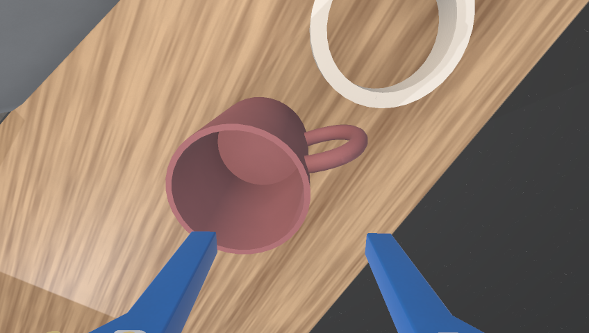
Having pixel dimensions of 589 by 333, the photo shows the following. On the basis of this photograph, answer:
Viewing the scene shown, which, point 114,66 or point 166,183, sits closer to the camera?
point 166,183

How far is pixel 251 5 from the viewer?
0.622ft

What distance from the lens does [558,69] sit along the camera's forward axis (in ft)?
3.299

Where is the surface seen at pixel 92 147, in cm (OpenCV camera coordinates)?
(-16.1, -1.5, 23.0)

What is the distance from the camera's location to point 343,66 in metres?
0.202

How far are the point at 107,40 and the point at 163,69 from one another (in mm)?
41

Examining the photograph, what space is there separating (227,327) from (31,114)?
25.8 centimetres

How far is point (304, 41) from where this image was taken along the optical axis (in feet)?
0.646

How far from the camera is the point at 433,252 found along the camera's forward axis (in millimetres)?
1301

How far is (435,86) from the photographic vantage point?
18.2 centimetres

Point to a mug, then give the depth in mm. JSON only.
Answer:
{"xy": [253, 174], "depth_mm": 230}

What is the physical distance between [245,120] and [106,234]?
208mm

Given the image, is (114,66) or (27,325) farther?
(27,325)

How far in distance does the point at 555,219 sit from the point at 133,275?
1.585 meters

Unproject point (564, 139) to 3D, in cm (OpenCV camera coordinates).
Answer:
(103.0, -10.2, 109.6)

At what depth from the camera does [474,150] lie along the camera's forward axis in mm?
1122

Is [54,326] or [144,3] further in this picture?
[54,326]

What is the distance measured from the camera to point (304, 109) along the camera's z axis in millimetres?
214
